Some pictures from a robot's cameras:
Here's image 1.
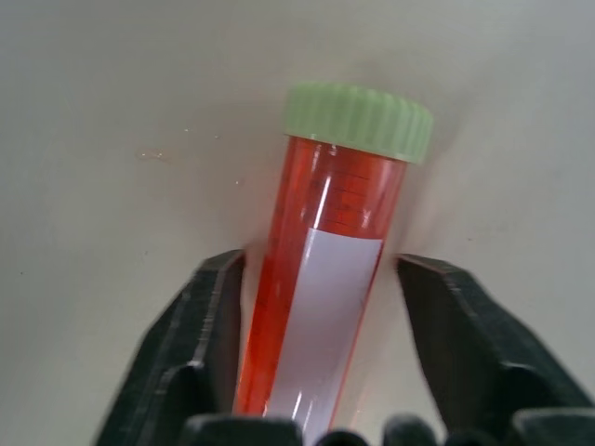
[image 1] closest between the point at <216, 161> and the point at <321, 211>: The point at <321, 211>.
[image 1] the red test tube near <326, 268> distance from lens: 8.4 cm.
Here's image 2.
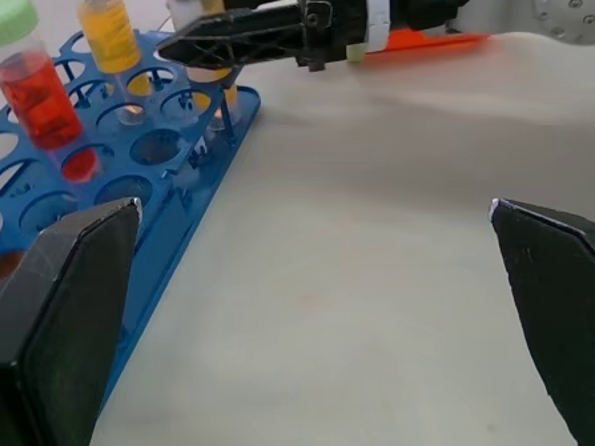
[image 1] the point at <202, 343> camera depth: 6.2 cm.
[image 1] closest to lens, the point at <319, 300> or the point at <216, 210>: The point at <319, 300>.
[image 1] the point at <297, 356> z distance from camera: 8.9 cm.
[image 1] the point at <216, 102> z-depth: 10.4 cm.
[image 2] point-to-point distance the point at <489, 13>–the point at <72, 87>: 24.1 cm.
